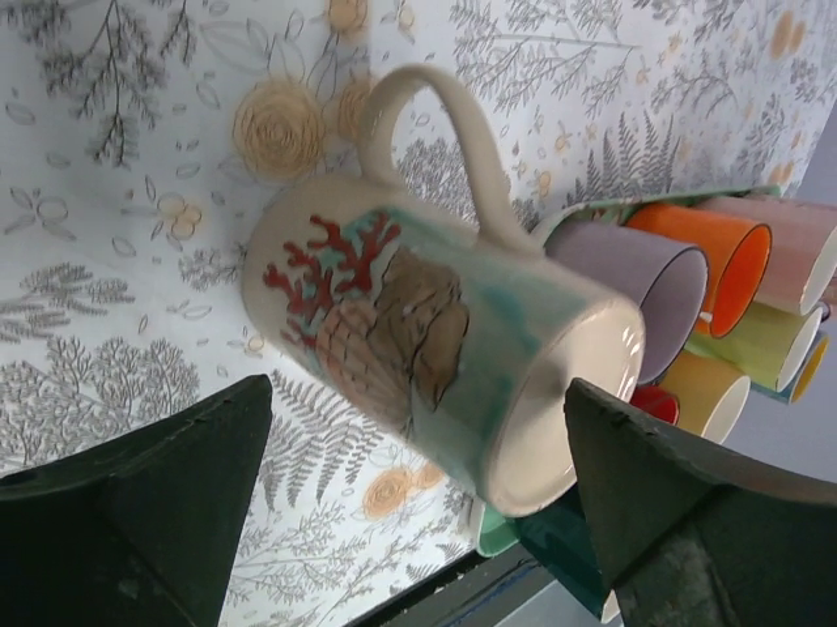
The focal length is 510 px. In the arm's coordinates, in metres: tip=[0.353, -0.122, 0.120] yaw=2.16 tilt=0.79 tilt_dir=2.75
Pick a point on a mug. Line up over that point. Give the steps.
Mug: pixel (440, 323)
Where the gripper would land: (413, 384)
Error right in the picture ≈ 0.009 m
Error up in the picture ≈ 0.018 m
Picture right, in the arm's axes = (cos(yaw), sin(yaw)) = (cos(2.16), sin(2.16)) = (-0.556, 0.831)
Picture up, in the arm's axes = (-sin(yaw), cos(yaw)) = (-0.831, -0.556)
Move = error right × picture right + error up × picture up = 0.009 × (-0.556, 0.831) + 0.018 × (-0.831, -0.556) = (-0.020, -0.003) m
New position = tip + move = (0.353, -0.122) + (-0.020, -0.003) = (0.333, -0.125) m
Distance to move = √((-0.020)² + (-0.003)²) = 0.02022 m
Lined up already (within 0.02 m)? 0.02022 ≥ 0.02, so no
